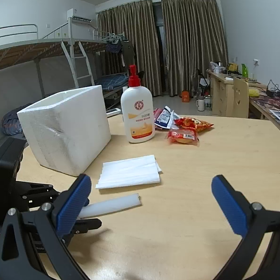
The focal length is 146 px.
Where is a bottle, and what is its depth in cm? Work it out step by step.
Pixel: (137, 114)
Endpoints: (120, 105), (152, 102)
Size in pixels = sqrt((152 - 120)^2 + (105 - 102)^2) = 32 px
Real size ≈ 7.7 cm
Depth = focal length * real size / size in pixels = 146 * 7.7 / 32 = 35.1 cm
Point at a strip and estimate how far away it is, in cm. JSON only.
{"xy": [113, 204], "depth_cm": 20.1}
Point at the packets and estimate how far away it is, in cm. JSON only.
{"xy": [186, 132], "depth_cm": 35.5}
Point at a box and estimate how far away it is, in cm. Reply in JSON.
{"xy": [68, 128], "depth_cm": 23.5}
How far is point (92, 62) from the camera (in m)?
3.227
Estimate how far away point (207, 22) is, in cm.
244.1
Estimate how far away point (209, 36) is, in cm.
260.7
